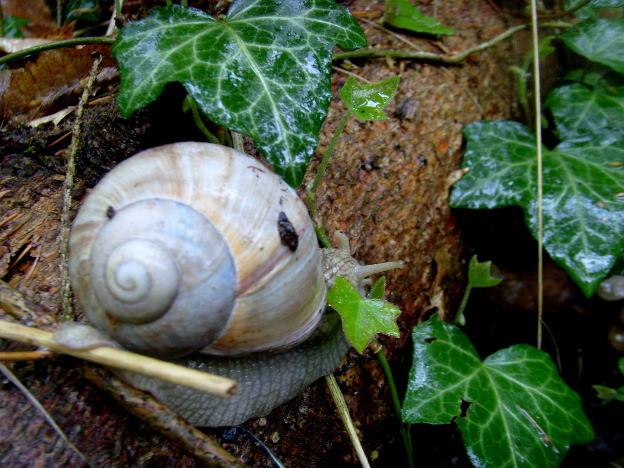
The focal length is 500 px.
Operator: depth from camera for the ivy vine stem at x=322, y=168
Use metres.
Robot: The depth is 0.08 m.
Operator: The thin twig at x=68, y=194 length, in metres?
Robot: 0.04 m or so.
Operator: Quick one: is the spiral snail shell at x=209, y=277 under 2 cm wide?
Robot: No
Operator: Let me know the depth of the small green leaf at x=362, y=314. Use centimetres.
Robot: Maybe 8 cm.
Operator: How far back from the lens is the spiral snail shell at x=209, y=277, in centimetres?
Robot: 6 cm, roughly.
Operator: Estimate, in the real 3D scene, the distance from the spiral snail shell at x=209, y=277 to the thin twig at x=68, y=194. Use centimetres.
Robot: 3 cm
